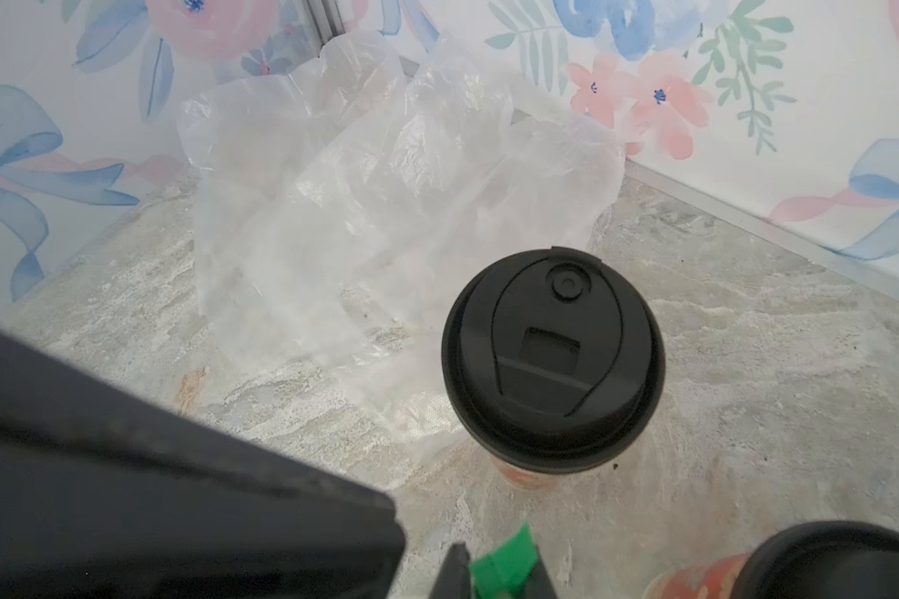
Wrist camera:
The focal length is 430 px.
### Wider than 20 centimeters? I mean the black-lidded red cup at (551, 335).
Nope

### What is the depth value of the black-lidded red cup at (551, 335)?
Around 17.0 centimeters

